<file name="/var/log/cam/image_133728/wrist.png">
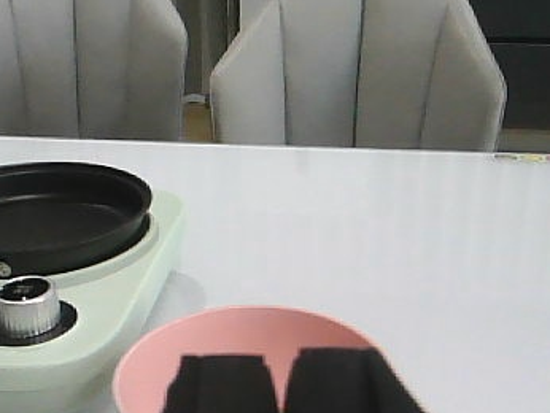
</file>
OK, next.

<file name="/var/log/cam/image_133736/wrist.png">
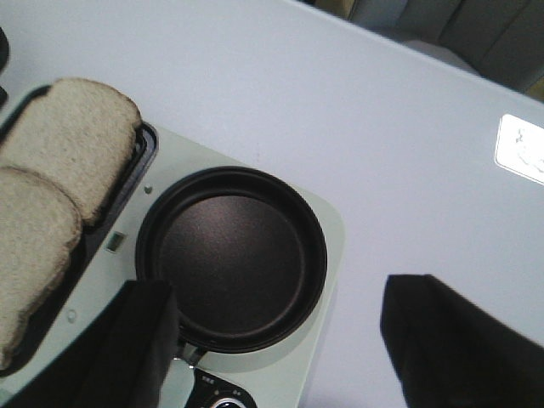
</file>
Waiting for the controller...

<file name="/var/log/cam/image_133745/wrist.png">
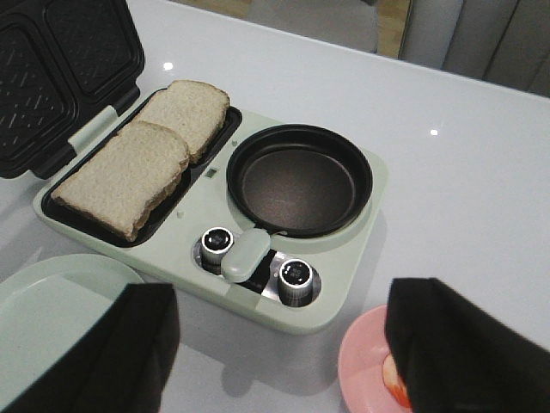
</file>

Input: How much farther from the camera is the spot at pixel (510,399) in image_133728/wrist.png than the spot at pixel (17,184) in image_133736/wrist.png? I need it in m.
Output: 0.12 meters
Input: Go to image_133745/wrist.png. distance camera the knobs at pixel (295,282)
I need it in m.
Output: approximately 0.39 meters
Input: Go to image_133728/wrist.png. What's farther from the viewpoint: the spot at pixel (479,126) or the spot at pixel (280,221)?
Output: the spot at pixel (479,126)
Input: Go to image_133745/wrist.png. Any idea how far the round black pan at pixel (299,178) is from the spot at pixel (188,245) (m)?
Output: approximately 0.15 meters
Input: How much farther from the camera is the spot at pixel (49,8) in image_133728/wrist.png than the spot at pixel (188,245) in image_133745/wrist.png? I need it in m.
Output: 1.32 meters
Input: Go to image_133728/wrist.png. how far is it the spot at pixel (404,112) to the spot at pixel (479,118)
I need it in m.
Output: approximately 0.14 meters
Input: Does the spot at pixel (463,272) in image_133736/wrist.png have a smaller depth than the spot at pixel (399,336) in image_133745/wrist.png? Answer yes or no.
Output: no
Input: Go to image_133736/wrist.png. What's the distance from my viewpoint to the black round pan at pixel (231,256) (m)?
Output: approximately 0.38 meters
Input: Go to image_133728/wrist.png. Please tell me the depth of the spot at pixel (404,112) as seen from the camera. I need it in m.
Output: approximately 1.32 meters
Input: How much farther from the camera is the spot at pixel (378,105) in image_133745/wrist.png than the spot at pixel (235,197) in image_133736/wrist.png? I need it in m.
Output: 0.28 meters
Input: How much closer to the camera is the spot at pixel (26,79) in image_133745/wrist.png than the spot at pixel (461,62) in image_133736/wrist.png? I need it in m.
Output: 0.61 meters
